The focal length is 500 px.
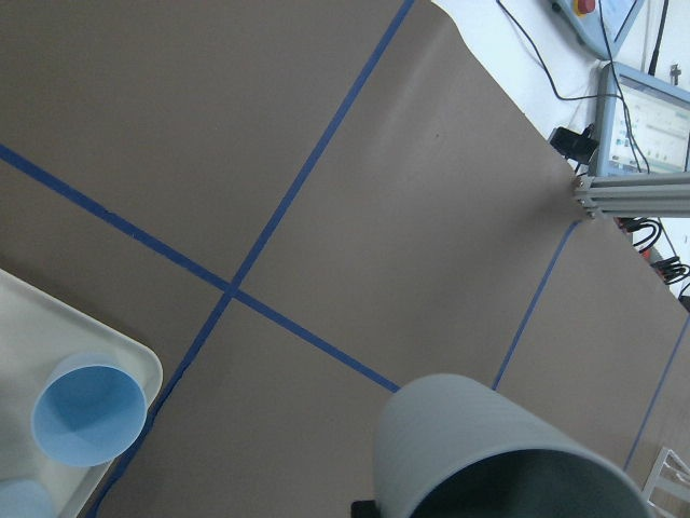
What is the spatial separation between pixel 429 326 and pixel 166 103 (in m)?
0.391

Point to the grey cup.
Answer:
(496, 453)

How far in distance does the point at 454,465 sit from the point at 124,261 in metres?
0.394

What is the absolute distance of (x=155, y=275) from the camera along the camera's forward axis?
18.21 inches

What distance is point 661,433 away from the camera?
3.059 feet

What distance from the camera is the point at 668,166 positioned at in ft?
3.260

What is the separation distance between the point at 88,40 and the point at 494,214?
49.8 cm

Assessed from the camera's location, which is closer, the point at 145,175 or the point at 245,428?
the point at 145,175

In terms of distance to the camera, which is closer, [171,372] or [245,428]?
[171,372]

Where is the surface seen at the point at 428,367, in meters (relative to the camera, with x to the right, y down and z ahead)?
(0.105, 0.134, 0.635)

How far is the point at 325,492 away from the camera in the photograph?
0.574 m

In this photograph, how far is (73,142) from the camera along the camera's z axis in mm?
421

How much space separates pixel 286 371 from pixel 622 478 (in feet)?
1.360

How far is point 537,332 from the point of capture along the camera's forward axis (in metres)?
0.732

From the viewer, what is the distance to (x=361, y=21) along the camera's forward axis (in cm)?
54.5

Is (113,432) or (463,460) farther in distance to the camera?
(113,432)

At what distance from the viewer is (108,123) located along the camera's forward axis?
433 mm

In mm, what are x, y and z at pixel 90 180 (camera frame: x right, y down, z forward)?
(-219, -70, 430)
